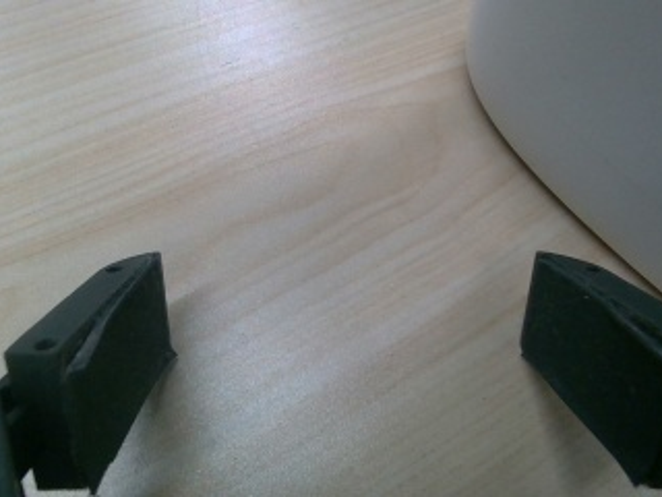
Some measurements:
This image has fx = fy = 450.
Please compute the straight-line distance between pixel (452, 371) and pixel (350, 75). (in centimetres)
10.1 centimetres
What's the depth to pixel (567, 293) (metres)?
Its depth is about 0.083 metres.
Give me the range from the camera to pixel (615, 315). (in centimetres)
Looks like 7.3 centimetres.
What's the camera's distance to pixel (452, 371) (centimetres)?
I'd say 10.8 centimetres.
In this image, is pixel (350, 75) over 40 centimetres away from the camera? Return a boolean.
False
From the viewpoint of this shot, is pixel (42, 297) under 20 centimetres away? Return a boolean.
True
